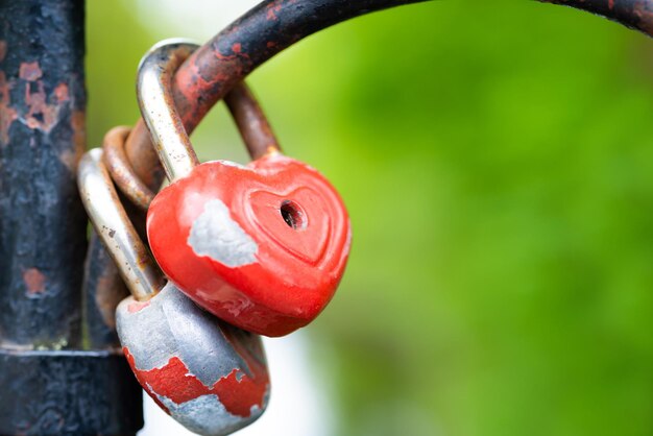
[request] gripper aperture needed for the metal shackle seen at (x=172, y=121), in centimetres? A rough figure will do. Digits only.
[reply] 3
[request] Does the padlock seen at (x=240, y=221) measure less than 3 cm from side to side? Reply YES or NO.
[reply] NO
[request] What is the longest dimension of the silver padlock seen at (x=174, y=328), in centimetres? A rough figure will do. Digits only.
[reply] 8
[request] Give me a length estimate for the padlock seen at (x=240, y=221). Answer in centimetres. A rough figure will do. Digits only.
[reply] 7
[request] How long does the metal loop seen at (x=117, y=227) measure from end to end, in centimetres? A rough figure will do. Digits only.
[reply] 4
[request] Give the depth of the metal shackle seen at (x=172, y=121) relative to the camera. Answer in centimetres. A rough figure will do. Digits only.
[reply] 31
